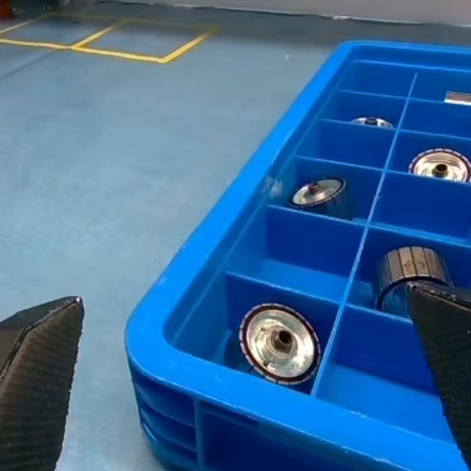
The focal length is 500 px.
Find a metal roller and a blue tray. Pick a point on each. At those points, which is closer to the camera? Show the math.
Metal roller: at (404, 266), depth ≈ 22.4 cm
Blue tray: at (351, 449), depth ≈ 13.5 cm
Depths: 13.5 < 22.4
Closer: blue tray
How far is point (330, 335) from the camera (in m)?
0.198
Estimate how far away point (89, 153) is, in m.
0.447
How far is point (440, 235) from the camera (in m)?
0.289
